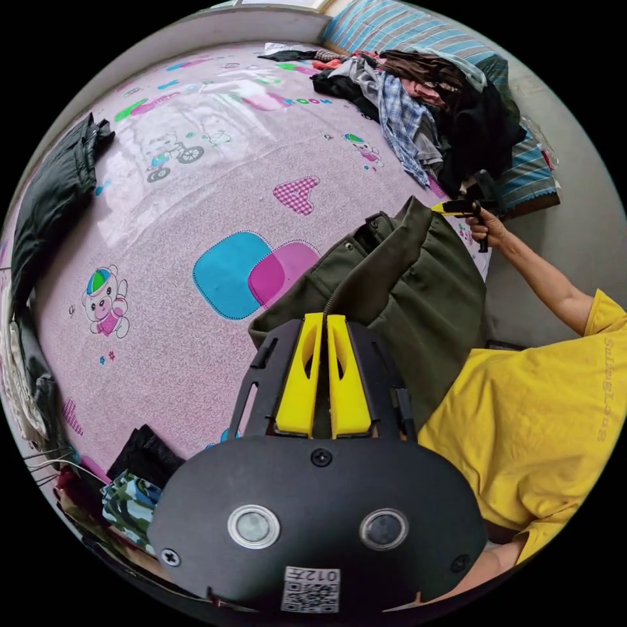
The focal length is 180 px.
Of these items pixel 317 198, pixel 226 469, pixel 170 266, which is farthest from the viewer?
pixel 317 198

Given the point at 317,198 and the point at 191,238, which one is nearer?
the point at 191,238

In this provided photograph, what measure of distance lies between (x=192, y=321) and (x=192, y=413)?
0.489 ft

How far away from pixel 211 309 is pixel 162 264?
113 mm

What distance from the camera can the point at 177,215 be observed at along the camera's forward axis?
225 mm

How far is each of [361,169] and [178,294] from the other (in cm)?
47.6

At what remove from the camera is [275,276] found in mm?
284

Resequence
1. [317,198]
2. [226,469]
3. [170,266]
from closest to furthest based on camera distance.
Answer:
[226,469], [170,266], [317,198]

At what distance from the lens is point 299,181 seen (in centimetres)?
30.0

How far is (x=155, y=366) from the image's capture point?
0.214 metres

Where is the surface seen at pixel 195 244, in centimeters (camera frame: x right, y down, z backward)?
(-19.0, -11.8, -24.0)

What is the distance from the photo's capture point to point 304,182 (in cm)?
30.3

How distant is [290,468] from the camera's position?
0.145 feet

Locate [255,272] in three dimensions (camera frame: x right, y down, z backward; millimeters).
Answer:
(-94, -74, -273)

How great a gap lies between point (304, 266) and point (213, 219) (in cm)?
17.5

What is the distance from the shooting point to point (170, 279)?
0.226 metres

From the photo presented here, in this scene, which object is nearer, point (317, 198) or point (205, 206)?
point (205, 206)

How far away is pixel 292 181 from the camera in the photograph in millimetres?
296

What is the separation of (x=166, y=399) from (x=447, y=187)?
1.021m

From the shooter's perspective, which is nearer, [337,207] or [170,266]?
[170,266]

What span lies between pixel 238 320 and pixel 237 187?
23.9cm

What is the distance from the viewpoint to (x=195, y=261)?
0.240 meters

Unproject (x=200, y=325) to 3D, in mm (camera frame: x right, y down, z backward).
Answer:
(-172, 10, -244)
